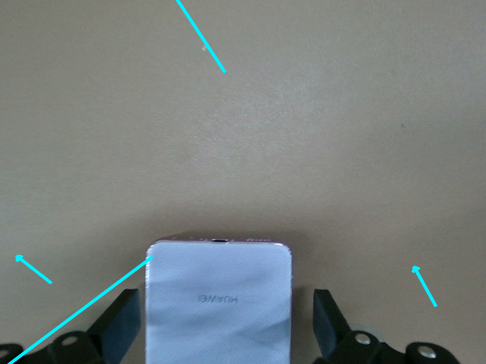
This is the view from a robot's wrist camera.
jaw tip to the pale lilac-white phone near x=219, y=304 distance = 0.8 inches
